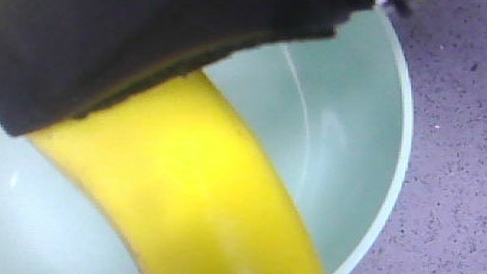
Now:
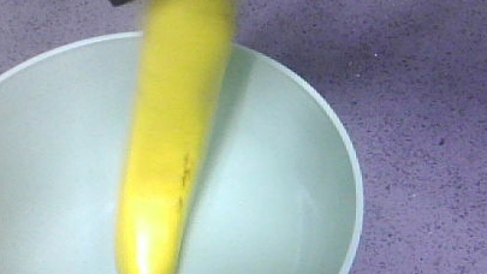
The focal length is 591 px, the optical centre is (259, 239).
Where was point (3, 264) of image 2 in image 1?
out of view
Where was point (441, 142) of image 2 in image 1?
[475, 67]
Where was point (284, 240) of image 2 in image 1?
[286, 168]
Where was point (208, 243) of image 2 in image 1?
hidden
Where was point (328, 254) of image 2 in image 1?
[344, 190]
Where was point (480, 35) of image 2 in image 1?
out of view
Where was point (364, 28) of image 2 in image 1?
out of view
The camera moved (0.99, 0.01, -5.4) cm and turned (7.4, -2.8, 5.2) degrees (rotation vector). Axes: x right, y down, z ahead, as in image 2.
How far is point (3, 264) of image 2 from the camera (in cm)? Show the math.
Match in image 1: out of view, so can't triangulate
Depth ≈ 28.8 cm
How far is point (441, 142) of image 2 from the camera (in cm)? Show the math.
Match in image 1: (475, 67)
Lens distortion: small
With the camera's turn undone = (475, 67) rotated by (-7.4, 2.8, -5.2) degrees = (488, 125)
Parallax in x = 488 − 441 = 47 px
Pixels from centre = 488 − 259 = 229 px
Depth = (focal length × move right − pixels from centre × move ahead) ÷ parallax = (591 × 0.99 − 229 × (-5.4)) ÷ 47 = (585.09 − (-1236.6)) ÷ 47 = 1821.69 ÷ 47 = 38.8 cm
